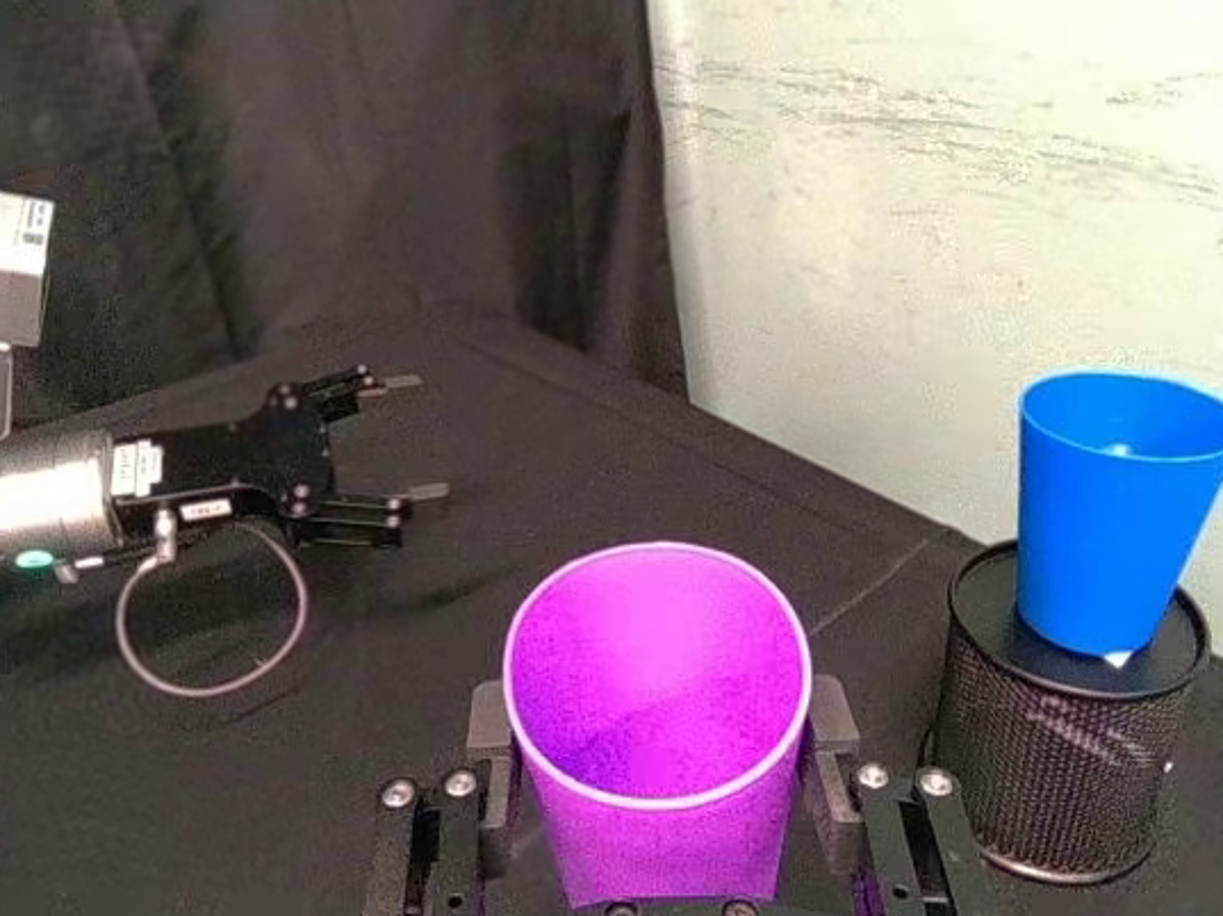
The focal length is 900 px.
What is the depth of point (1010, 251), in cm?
72.6
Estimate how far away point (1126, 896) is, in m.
0.324
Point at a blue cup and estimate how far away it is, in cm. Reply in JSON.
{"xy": [1098, 566], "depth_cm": 28.2}
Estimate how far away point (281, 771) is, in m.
0.409
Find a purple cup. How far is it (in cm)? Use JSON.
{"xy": [657, 664], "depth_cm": 17.2}
